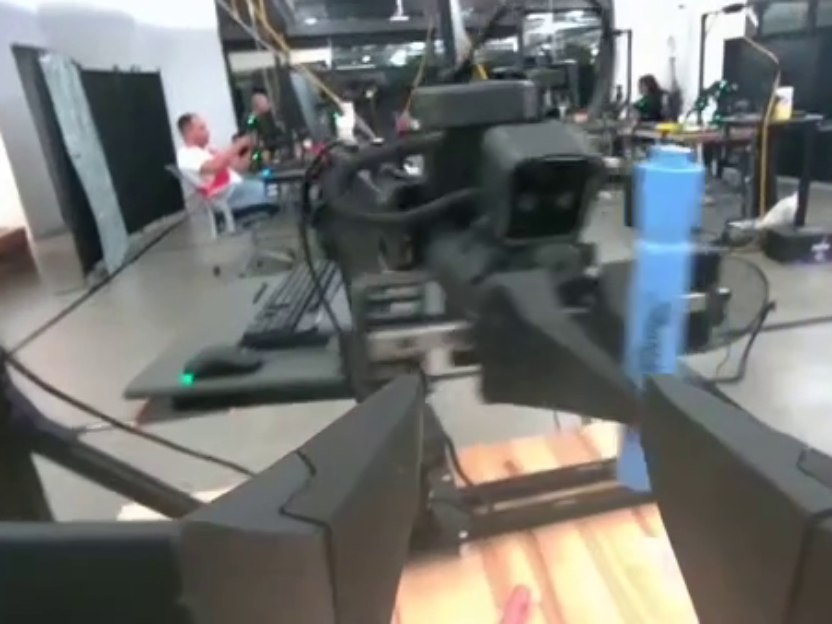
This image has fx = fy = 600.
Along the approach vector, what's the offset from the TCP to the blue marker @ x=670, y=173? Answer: 8.3 cm ahead.
